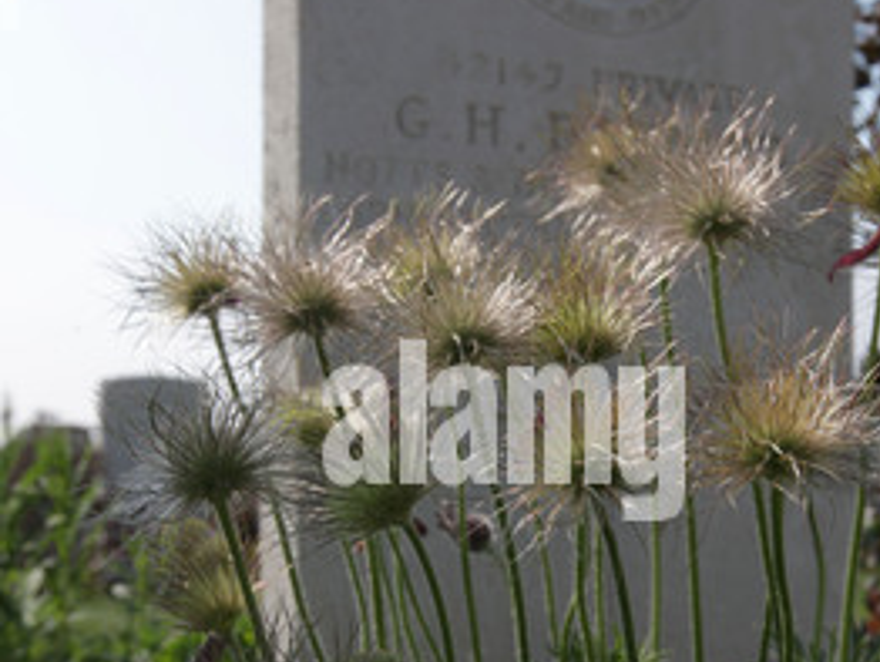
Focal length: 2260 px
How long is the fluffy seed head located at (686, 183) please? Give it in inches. My estimate is 3.4in.
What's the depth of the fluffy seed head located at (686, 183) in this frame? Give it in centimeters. Somewhere near 77.1cm.
